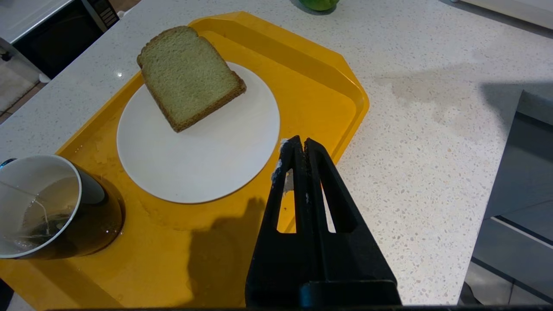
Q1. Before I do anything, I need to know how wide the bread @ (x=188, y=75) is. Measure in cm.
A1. 10.1 cm

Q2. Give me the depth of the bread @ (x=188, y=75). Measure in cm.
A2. 35.8 cm

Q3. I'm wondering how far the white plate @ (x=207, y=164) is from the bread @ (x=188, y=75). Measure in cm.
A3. 11.7 cm

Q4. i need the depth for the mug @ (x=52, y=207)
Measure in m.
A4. 0.268 m

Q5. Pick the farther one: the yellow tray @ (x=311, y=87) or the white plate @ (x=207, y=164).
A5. the yellow tray

